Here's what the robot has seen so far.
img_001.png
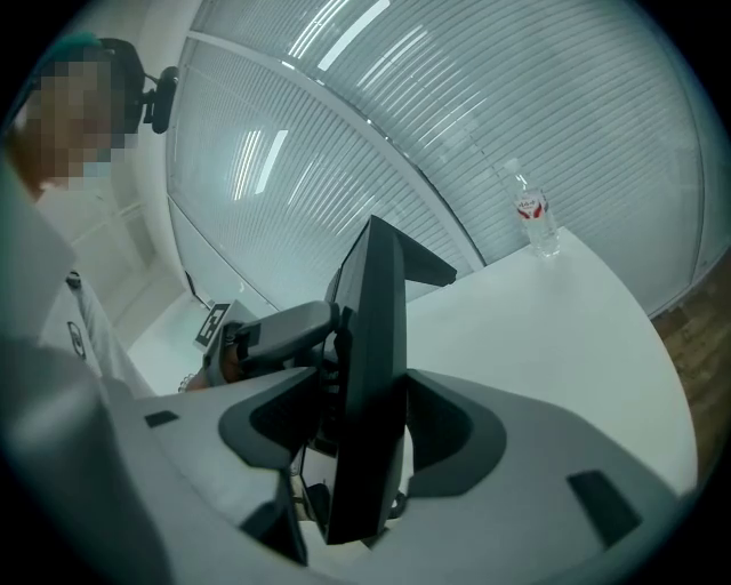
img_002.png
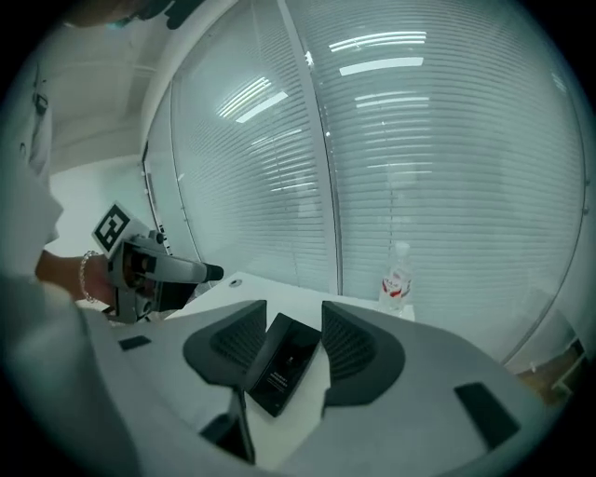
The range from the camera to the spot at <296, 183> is 46 cm.
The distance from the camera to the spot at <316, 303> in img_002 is 46 cm.
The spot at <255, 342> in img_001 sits 13 cm from the camera.
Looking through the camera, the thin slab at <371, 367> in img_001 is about 9 cm away.
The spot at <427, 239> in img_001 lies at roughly 50 cm from the camera.
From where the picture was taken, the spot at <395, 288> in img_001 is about 12 cm away.
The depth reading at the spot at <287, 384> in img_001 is 8 cm.
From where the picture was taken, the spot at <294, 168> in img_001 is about 49 cm away.
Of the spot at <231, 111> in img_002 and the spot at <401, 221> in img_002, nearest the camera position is the spot at <401, 221> in img_002.
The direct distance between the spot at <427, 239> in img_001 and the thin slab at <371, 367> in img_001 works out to 49 cm.
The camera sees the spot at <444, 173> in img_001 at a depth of 37 cm.
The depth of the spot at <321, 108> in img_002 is 32 cm.
